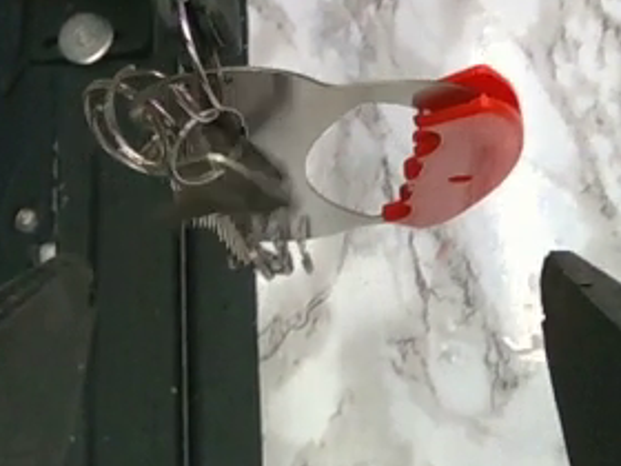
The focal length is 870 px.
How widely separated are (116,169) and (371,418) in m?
0.177

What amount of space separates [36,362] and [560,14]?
1.243 feet

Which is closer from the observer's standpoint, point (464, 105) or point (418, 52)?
point (464, 105)

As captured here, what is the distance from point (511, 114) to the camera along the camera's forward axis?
204 millimetres

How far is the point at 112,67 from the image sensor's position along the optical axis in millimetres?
458

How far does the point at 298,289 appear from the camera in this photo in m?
0.421

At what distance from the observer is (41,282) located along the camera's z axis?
5.17 inches

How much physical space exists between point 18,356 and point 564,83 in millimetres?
364

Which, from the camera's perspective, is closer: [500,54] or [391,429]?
[391,429]

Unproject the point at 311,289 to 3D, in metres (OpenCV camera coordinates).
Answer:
(0.001, 0.026, 0.421)

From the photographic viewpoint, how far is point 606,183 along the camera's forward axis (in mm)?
416

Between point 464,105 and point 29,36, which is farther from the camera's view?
point 29,36

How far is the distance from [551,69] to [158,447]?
0.866 feet

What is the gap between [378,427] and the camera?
402 millimetres

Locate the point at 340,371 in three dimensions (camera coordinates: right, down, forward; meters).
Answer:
(0.014, 0.063, 0.410)

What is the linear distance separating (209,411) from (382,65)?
0.191 metres

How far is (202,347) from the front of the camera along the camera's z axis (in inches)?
16.62

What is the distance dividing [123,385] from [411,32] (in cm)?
22.6

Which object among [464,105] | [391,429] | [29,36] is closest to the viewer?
[464,105]

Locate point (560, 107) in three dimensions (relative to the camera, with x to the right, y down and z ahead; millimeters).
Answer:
(125, -63, 427)

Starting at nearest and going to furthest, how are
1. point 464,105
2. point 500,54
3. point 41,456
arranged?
point 41,456
point 464,105
point 500,54

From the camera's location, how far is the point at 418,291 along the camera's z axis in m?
0.414

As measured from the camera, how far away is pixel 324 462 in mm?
401
